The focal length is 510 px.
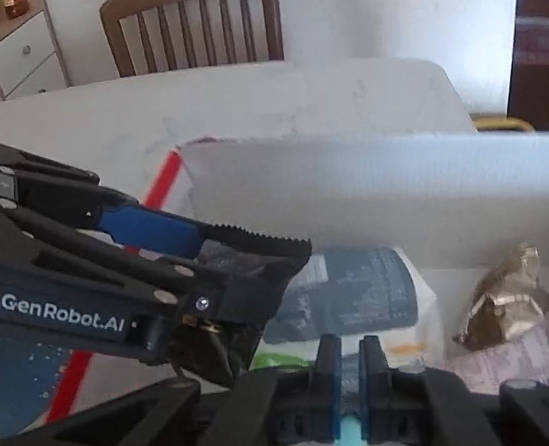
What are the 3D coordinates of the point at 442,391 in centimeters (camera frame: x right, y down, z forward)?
(2.9, 3.0, 8.4)

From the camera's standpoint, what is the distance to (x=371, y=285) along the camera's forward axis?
28.4cm

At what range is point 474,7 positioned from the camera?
1149mm

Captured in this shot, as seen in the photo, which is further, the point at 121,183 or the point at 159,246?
the point at 121,183

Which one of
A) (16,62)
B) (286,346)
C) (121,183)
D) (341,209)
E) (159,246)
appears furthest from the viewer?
(16,62)

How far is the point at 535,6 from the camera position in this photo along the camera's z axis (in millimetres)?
2502

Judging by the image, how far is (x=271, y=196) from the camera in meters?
0.33

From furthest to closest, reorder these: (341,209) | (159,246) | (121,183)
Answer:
(121,183) > (341,209) > (159,246)

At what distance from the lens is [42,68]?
51.03 inches

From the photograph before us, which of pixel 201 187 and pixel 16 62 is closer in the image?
pixel 201 187

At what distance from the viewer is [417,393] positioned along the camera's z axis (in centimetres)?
9.3

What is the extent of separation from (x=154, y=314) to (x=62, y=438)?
6.4cm

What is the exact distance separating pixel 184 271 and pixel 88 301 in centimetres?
4.6

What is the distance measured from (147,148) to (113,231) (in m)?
0.35

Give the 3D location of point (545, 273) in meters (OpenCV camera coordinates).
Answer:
(0.191, 0.036, 0.321)

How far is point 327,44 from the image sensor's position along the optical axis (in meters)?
1.29

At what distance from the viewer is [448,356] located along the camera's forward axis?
0.26 meters

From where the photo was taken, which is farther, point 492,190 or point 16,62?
point 16,62

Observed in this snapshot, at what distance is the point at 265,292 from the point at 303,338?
93 mm

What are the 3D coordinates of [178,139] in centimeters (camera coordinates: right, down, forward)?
(-10.8, -9.2, 55.1)

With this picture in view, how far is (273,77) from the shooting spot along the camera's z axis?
0.63 metres

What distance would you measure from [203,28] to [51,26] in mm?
488

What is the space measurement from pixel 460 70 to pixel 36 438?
1396mm
